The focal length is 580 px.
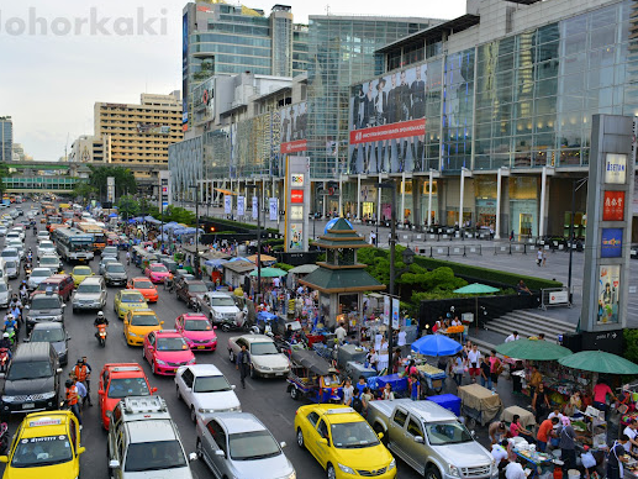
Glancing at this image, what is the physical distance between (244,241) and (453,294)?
32039 millimetres

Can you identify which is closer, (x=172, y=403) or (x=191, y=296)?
(x=172, y=403)

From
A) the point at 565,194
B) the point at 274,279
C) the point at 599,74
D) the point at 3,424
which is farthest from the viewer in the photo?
the point at 565,194

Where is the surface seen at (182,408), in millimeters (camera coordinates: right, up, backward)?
(-4045, -4971, -17095)

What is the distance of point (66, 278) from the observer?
3306 cm

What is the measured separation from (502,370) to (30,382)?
51.4 ft

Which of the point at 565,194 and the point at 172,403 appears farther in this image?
the point at 565,194

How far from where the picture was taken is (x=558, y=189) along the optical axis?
60996mm

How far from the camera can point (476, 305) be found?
87.0ft

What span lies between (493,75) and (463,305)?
41.7 meters

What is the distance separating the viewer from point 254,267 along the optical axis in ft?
117

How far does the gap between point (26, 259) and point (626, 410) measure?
137ft

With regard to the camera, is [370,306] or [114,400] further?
[370,306]

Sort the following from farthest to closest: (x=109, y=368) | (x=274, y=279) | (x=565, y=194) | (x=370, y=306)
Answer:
1. (x=565, y=194)
2. (x=274, y=279)
3. (x=370, y=306)
4. (x=109, y=368)

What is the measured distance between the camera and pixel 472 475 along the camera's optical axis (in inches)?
483

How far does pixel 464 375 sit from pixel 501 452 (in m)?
7.93

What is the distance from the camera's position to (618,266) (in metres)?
21.3

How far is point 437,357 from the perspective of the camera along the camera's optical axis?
22414mm

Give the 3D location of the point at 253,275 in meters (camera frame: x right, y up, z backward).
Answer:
(-3.92, -2.18, -34.78)

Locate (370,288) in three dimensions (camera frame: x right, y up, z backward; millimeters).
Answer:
(2464, -2326, -27877)

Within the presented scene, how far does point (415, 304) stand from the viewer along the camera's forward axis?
28.9m

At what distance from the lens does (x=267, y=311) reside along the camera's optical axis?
29.1 m

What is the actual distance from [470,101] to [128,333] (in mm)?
51801
